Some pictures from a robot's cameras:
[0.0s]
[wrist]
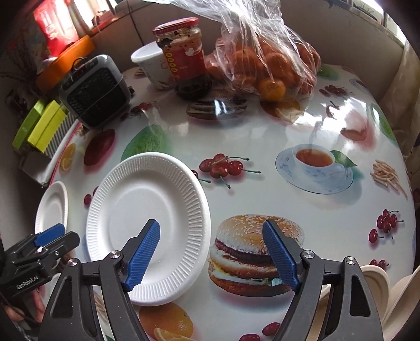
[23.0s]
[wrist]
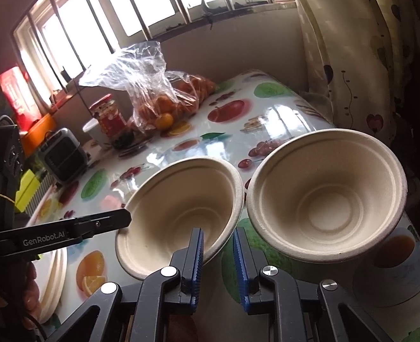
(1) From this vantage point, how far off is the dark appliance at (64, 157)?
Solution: Depth: 0.414 m.
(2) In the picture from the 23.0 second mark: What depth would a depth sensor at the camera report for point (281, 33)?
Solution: The depth is 0.487 m.
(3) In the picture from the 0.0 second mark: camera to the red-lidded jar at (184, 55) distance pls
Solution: I'd say 0.172 m.
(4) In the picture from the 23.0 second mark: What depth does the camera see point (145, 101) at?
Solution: I'd say 0.413 m.
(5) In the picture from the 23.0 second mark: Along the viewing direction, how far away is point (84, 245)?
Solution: 0.247 m or so.
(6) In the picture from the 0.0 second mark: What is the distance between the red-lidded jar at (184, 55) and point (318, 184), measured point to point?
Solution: Best guess: 0.236 m.
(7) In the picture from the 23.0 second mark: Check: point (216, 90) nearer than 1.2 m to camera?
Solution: Yes
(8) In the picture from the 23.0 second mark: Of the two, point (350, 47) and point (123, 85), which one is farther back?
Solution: That's point (123, 85).
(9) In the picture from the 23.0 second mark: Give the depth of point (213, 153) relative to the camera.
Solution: It's about 0.297 m away.
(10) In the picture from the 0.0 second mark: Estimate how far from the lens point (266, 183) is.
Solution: The depth is 0.166 m.
